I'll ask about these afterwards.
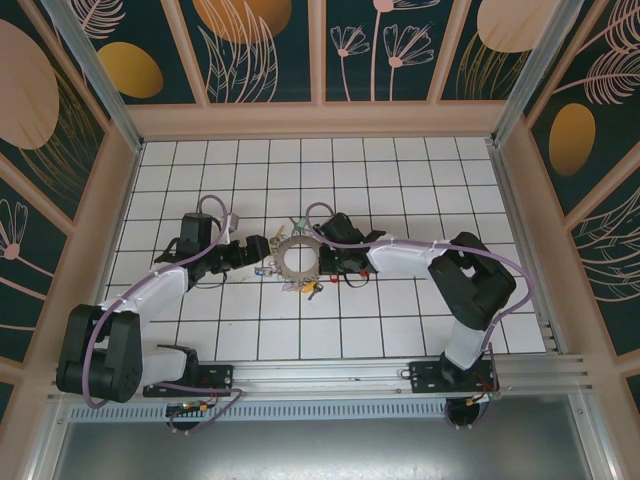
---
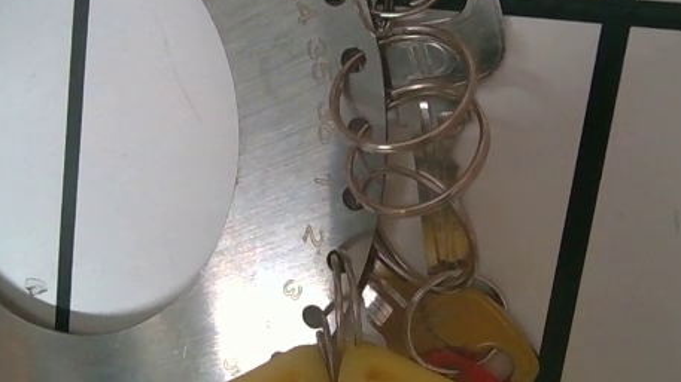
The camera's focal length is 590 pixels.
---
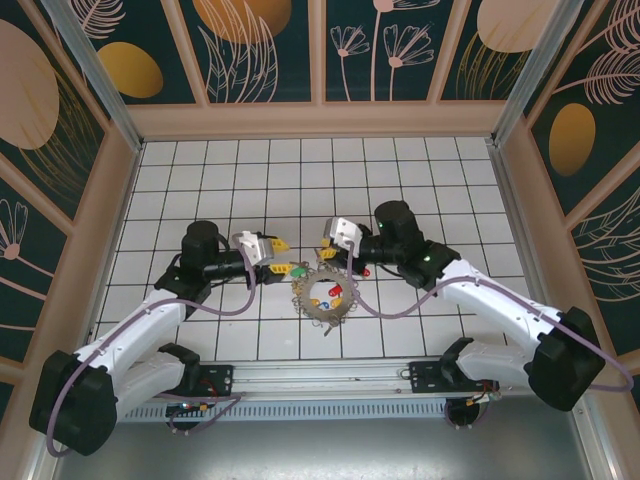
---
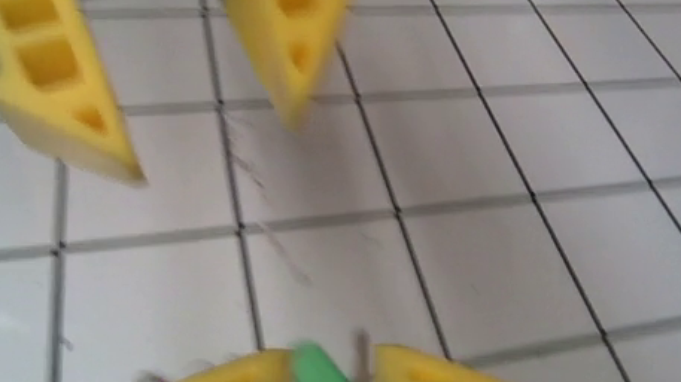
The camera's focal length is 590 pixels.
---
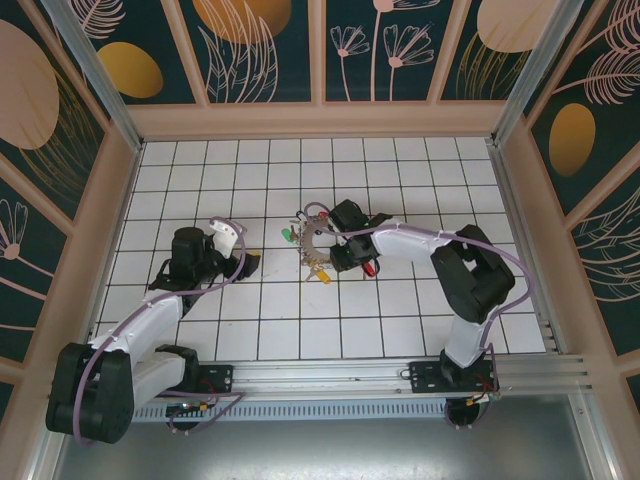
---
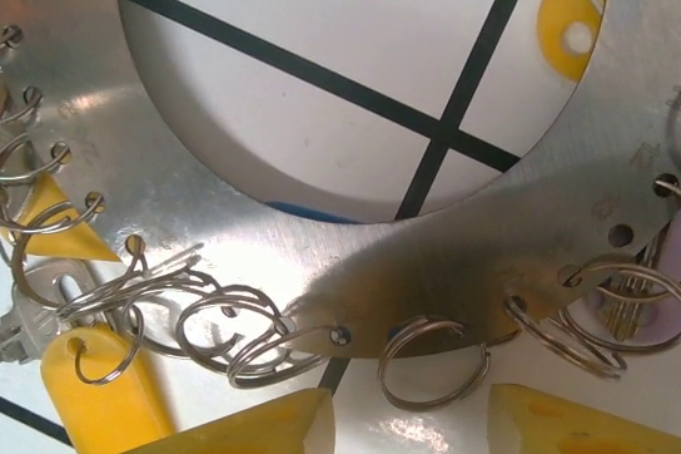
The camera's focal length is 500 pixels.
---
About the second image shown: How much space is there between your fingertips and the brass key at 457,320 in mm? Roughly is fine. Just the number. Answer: 22
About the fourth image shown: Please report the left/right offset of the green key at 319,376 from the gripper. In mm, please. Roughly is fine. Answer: 4 to the left
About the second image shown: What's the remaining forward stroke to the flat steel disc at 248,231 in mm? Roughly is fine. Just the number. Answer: 26
